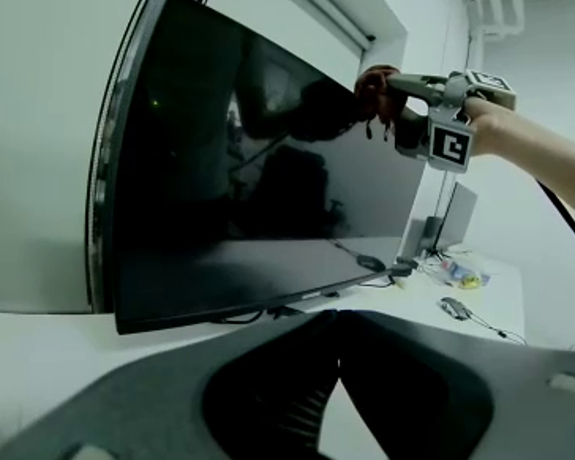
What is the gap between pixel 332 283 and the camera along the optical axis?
478 millimetres

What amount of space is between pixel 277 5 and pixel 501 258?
2.26 metres

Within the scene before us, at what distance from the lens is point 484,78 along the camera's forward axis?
214 millimetres

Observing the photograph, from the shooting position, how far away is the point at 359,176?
1.313 ft

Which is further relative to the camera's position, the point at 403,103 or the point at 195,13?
the point at 403,103

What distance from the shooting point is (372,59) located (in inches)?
33.88

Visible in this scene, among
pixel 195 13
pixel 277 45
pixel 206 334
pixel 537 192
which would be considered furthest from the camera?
pixel 537 192

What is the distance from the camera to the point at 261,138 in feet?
0.89

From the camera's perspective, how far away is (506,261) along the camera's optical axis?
145.8 centimetres

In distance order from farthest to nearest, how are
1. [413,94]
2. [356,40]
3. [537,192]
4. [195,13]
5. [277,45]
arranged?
[537,192]
[356,40]
[413,94]
[277,45]
[195,13]

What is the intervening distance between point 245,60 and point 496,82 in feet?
1.09

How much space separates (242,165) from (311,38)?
780 mm

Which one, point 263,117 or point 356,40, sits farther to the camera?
point 356,40

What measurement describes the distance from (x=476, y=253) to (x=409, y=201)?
5.378 ft

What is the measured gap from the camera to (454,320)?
0.61 m

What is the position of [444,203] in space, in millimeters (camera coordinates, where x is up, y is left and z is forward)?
(188, -1235, 1615)

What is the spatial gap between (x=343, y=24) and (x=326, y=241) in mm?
931

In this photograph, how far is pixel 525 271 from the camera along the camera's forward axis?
1.34m

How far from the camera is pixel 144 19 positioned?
15.6 cm

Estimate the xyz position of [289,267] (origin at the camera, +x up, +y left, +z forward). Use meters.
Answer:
(-0.061, -0.003, 0.388)

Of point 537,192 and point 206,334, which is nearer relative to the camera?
point 206,334

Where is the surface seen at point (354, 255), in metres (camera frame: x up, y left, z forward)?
(-0.055, -0.138, 0.487)

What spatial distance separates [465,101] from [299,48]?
2.333ft
